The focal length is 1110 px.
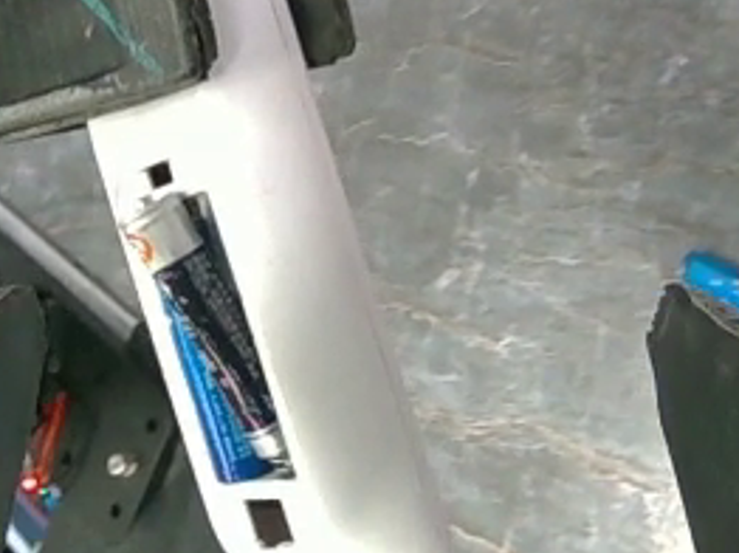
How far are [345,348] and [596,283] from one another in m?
0.195

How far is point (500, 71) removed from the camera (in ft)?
1.224

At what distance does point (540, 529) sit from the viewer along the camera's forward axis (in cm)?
35.0

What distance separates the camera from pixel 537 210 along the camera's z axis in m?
0.360

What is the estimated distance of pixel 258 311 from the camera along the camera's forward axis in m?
0.163

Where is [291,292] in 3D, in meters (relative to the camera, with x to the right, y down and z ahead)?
(-0.011, 0.002, 0.162)

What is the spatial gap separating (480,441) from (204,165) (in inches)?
8.81

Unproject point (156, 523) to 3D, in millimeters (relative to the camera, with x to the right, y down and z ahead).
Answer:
(-86, 99, 454)

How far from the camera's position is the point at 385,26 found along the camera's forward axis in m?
0.408

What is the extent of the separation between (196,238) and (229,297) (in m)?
0.010

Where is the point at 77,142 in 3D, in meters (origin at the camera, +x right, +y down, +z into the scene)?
(-0.139, -0.064, 0.520)

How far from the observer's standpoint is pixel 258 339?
16.4 centimetres

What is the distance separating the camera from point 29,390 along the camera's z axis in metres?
0.149

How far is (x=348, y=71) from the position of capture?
417 millimetres

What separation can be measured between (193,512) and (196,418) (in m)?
0.275

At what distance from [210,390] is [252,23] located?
57 millimetres

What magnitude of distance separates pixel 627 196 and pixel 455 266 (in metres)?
0.066

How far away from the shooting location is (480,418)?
367 millimetres
